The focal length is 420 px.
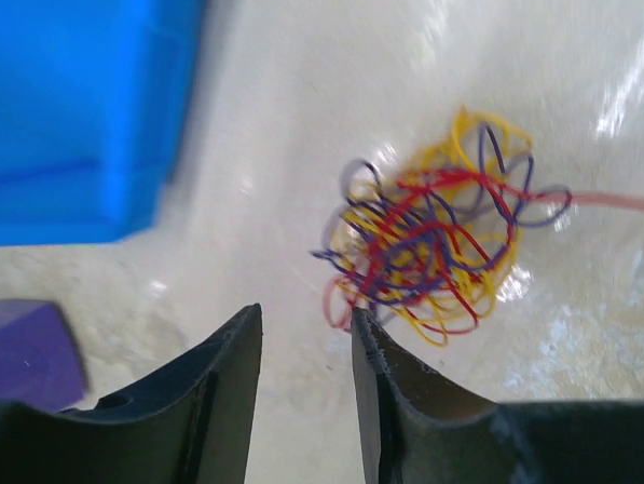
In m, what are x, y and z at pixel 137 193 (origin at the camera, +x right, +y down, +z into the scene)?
(-0.099, -0.026, 0.228)

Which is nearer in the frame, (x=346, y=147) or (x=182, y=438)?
(x=182, y=438)

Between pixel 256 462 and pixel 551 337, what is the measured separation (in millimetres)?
237

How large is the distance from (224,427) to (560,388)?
0.673ft

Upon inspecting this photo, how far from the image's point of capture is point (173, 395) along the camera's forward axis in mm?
75

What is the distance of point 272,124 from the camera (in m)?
0.237

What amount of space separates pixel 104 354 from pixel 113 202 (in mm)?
187

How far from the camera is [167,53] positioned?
20.3cm

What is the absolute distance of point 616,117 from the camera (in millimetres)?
180

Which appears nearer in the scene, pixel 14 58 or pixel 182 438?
pixel 182 438

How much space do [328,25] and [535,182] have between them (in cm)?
12.8

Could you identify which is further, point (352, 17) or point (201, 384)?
point (352, 17)

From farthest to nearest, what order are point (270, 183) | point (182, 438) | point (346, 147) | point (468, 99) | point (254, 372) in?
1. point (270, 183)
2. point (346, 147)
3. point (468, 99)
4. point (254, 372)
5. point (182, 438)

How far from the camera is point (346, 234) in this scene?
23.9 cm

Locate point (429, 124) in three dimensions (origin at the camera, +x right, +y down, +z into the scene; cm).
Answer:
(5.4, -5.8, 20.8)

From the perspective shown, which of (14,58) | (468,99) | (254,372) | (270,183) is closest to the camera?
(254,372)

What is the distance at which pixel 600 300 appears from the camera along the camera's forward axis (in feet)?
0.669

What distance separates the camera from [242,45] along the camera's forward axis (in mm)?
229

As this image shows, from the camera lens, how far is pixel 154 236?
29.1cm

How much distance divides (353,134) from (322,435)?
20.7cm

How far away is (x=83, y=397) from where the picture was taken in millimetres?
366

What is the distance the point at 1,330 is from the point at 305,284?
237 millimetres

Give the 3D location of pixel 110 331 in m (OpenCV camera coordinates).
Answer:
(-0.170, 0.072, 0.338)
